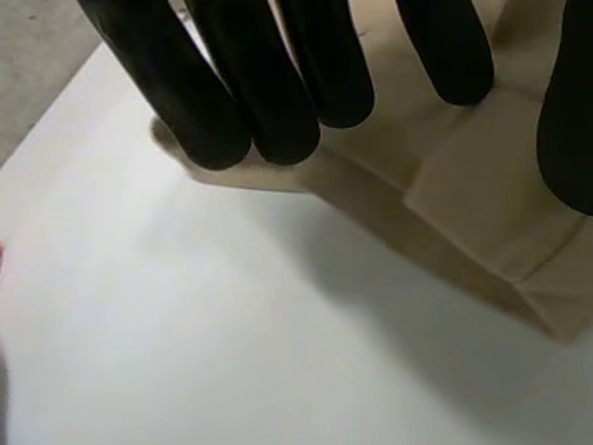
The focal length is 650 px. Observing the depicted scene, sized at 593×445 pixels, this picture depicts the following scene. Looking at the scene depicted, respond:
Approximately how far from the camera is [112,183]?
342 mm

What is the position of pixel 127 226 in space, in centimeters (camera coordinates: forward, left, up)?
(29.7, 7.3, -0.1)

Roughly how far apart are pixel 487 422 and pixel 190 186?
0.181m

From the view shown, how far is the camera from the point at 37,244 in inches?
14.39

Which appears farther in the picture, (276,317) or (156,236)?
(156,236)

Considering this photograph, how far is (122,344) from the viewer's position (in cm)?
24.2

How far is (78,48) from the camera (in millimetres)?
556

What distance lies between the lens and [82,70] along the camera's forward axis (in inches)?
21.50

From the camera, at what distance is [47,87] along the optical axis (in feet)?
1.827

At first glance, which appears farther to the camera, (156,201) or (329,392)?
(156,201)

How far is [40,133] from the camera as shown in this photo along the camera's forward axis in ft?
1.705

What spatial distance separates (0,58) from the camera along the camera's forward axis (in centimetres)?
53.8

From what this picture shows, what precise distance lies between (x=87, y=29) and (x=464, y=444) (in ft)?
1.690

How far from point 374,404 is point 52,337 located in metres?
0.180

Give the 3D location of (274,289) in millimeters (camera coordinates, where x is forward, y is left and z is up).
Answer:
(197, 6, -20)

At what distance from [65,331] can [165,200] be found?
0.065 meters

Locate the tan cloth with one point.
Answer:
(500, 183)

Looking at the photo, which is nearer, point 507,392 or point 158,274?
point 507,392
